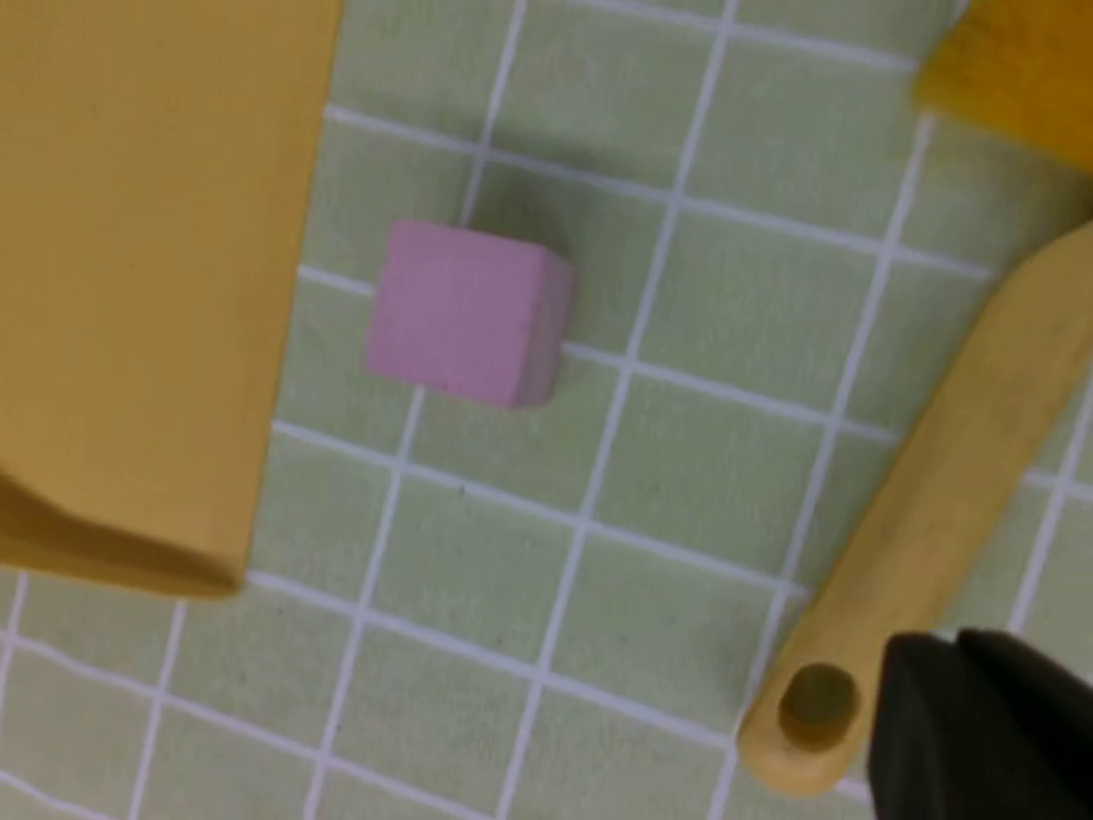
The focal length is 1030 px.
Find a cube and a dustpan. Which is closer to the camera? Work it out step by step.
Cube: at (472, 306), depth ~ 21.1 cm
Dustpan: at (161, 123), depth ~ 25.9 cm
Comparison: 21.1 < 25.9
Closer to the camera: cube
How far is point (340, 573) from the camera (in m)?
0.259
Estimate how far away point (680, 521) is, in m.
0.242
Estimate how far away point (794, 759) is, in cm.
22.1
